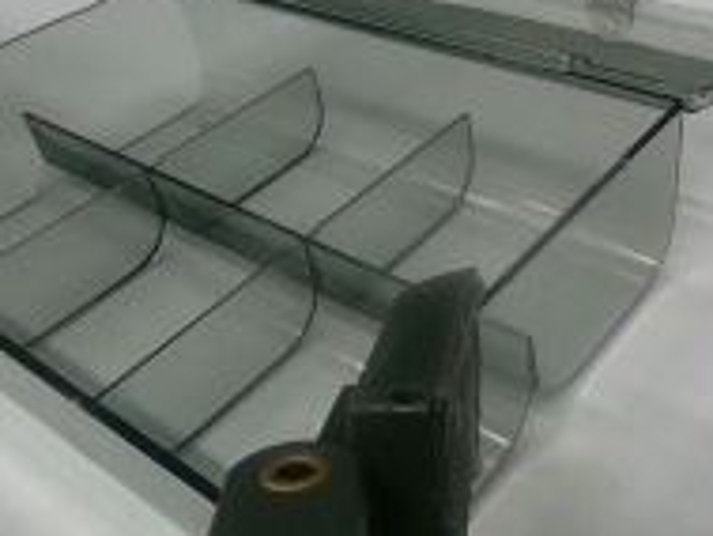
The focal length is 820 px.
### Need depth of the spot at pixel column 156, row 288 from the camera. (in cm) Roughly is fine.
23 cm

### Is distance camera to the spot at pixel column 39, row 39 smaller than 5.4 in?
no

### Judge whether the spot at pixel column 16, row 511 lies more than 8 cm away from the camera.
yes

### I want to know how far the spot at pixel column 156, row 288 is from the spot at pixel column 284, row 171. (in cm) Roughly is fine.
6 cm

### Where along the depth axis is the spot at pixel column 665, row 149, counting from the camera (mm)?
164 mm

